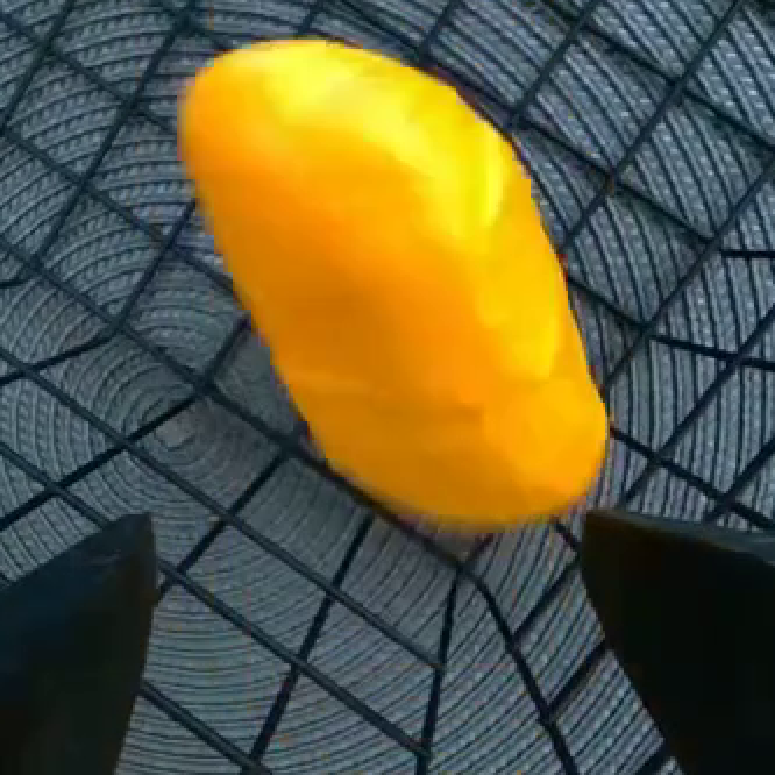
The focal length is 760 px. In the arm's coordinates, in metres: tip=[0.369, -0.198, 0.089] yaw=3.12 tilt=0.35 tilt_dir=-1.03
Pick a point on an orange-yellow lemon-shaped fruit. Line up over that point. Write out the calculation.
Orange-yellow lemon-shaped fruit: pixel (364, 187)
Where the gripper would land: (410, 461)
Gap right in the picture ≈ -0.002 m
Gap up in the picture ≈ 0.051 m
Picture right, in the arm's axes = (cos(yaw), sin(yaw)) = (cos(3.12), sin(3.12)) = (-1.000, 0.022)
Picture up, in the arm's axes = (-sin(yaw), cos(yaw)) = (-0.022, -1.000)
Move = gap right · picture right + gap up · picture up = -0.002 · (-1.000, 0.022) + 0.051 · (-0.022, -1.000) = (0.001, -0.051) m
Target = tip + move = (0.369, -0.198) + (0.001, -0.051) = (0.370, -0.249) m
Distance to move = √(0.001² + (-0.051)²) = 0.051 m
Lined up to begin with (within 0.02 m)? 0.051 ≥ 0.02, so no
